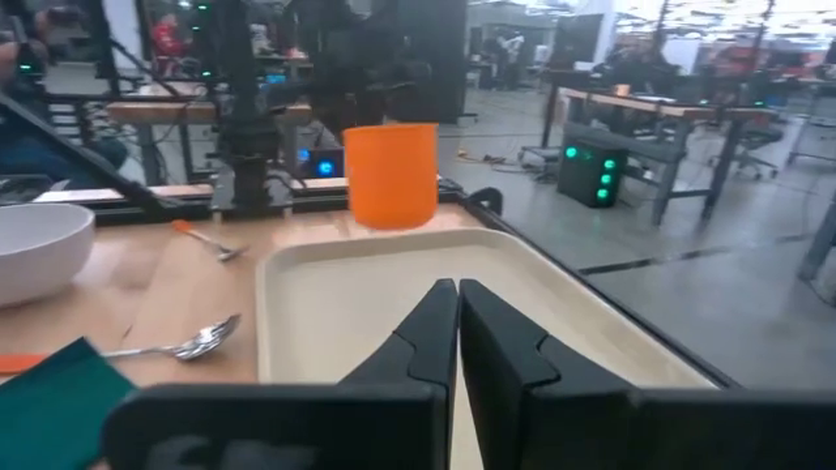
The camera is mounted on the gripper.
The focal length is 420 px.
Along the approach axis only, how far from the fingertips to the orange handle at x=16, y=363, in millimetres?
approx. 197 millimetres
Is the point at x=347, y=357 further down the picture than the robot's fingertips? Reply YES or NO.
YES
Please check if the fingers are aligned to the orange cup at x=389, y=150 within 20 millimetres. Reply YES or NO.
NO
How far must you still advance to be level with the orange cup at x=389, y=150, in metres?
approx. 0.264 metres
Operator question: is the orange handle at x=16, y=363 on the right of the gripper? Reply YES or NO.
NO
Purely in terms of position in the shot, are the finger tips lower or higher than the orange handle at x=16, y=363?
higher
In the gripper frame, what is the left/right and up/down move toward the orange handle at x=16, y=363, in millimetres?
left: 353 millimetres, down: 175 millimetres
